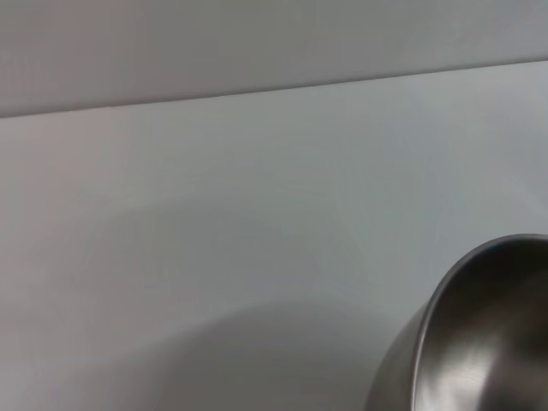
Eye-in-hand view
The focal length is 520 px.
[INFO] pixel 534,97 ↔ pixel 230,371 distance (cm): 42
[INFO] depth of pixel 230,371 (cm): 28
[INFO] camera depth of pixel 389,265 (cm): 35
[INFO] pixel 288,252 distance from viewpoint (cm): 33
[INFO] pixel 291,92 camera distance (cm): 42
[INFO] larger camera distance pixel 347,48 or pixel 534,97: pixel 534,97
